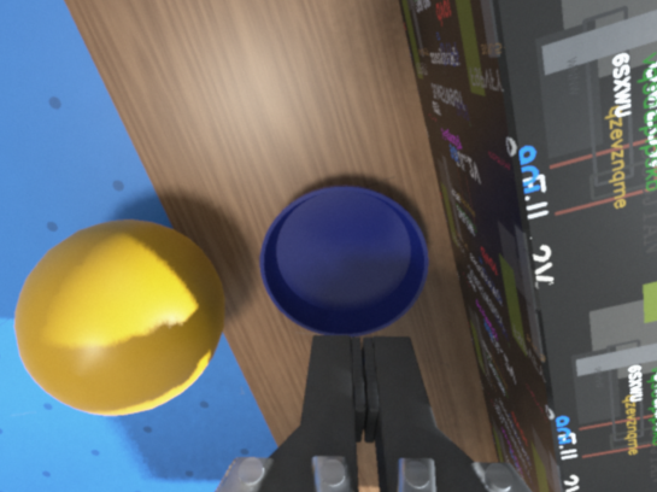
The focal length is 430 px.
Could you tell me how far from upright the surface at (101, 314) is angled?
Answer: 54 degrees
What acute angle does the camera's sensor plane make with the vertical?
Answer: 66 degrees
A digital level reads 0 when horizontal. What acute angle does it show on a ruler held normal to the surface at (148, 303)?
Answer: 40 degrees
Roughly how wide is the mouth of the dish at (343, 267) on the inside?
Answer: 5.2 cm
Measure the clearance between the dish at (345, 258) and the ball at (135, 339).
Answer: 1.3 cm
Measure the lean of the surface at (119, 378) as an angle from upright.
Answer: 67 degrees
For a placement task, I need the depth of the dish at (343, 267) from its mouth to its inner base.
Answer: 1.0 cm
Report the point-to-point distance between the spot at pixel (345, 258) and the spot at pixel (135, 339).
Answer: 7.1 cm
